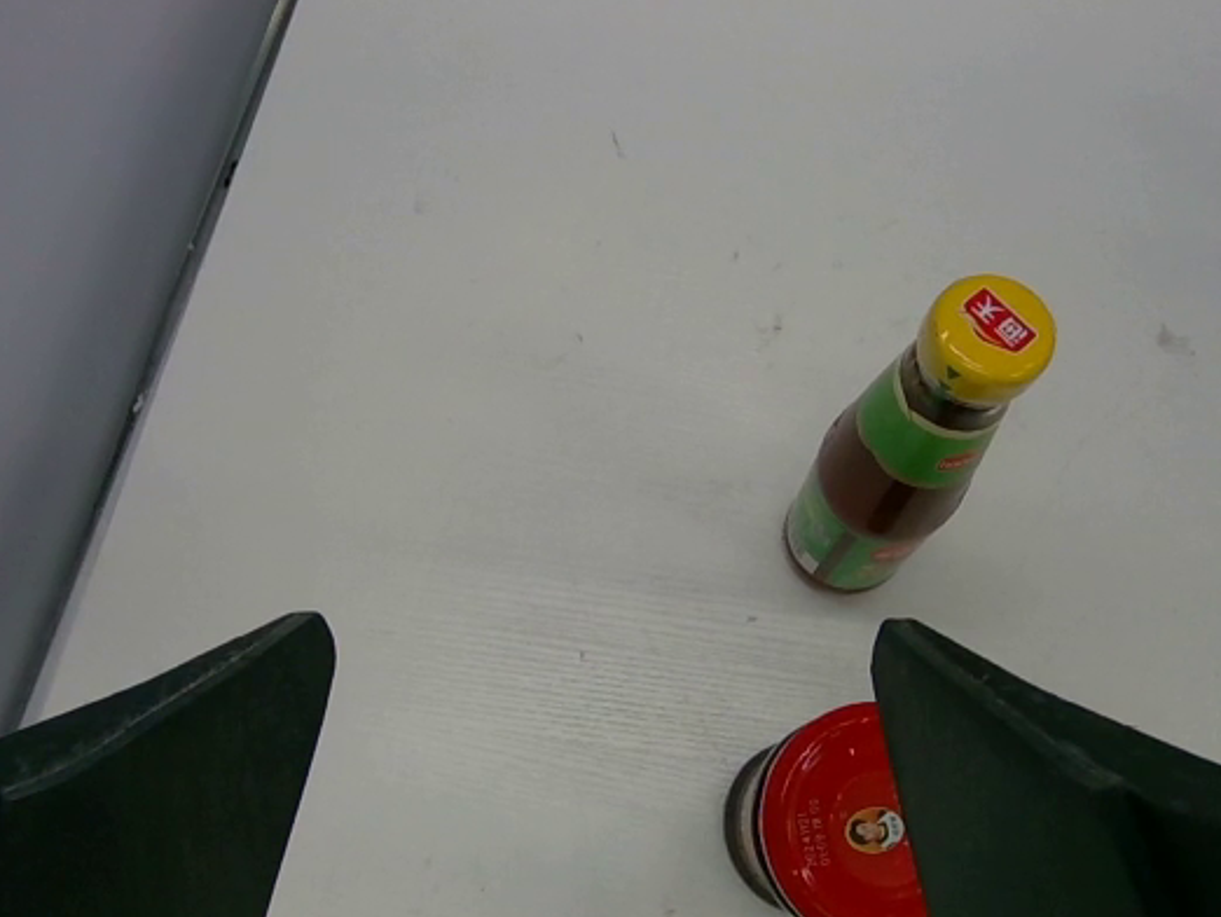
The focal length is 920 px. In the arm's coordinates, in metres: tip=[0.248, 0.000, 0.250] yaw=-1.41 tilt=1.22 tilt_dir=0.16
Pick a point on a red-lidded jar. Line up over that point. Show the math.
Red-lidded jar: pixel (815, 829)
Spot straight below the gripper: (616, 767)
Error right in the picture ≈ 0.054 m
Error up in the picture ≈ -0.027 m
Picture right, in the arm's axes = (cos(yaw), sin(yaw)) = (cos(-1.41), sin(-1.41)) = (0.160, -0.987)
Picture up, in the arm's axes = (-sin(yaw), cos(yaw)) = (0.987, 0.160)
Move = error right × picture right + error up × picture up = 0.054 × (0.160, -0.987) + (-0.027) × (0.987, 0.160) = (-0.018, -0.058) m
New position = tip + move = (0.248, 0.000) + (-0.018, -0.058) = (0.230, -0.058) m
Distance to move = √((-0.018)² + (-0.058)²) = 0.061 m
Lined up already (within 0.02 m)? 0.061 ≥ 0.02, so no
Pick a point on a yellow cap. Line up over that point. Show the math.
Yellow cap: pixel (985, 345)
Spot straight below the gripper: (616, 767)
Error right in the picture ≈ 0.091 m
Error up in the picture ≈ 0.085 m
Picture right, in the arm's axes = (cos(yaw), sin(yaw)) = (cos(-1.41), sin(-1.41)) = (0.160, -0.987)
Picture up, in the arm's axes = (-sin(yaw), cos(yaw)) = (0.987, 0.160)
Move = error right × picture right + error up × picture up = 0.091 × (0.160, -0.987) + 0.085 × (0.987, 0.160) = (0.098, -0.076) m
New position = tip + move = (0.248, 0.000) + (0.098, -0.076) = (0.346, -0.076) m
Distance to move = √(0.098² + (-0.076)²) = 0.124 m
Lined up already (within 0.02 m)? 0.124 ≥ 0.02, so no
